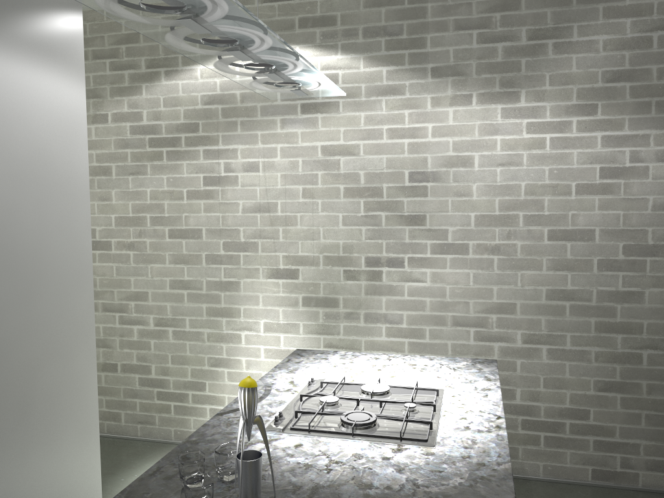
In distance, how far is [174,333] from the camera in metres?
3.96

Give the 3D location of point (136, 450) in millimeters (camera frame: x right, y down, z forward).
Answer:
(-1327, 1367, 3904)

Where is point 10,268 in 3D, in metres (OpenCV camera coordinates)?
(-1.29, 0.08, 2.30)

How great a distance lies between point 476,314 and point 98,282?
2605mm

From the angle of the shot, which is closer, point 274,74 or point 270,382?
point 274,74

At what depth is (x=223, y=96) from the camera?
147 inches

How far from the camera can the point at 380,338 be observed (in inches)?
142

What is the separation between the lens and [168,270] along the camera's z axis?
393 cm

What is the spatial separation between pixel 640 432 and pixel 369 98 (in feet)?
8.22

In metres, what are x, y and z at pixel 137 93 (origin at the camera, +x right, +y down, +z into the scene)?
(-1.32, -1.05, 3.89)

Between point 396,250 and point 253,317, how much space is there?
3.46 feet

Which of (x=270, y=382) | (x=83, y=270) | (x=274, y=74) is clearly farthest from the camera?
(x=83, y=270)

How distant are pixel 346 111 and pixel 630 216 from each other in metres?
1.75

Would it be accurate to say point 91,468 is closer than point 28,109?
No

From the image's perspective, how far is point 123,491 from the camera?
4.43 ft

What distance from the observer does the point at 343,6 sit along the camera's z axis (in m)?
3.51

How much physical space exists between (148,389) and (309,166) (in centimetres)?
194

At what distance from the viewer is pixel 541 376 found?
11.1 feet

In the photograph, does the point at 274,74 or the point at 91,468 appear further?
the point at 91,468

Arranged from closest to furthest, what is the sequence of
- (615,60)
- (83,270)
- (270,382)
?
1. (270,382)
2. (83,270)
3. (615,60)

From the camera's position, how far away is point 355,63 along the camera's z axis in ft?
11.5

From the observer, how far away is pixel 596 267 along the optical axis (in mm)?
3274

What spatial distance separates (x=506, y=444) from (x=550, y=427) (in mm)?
2047
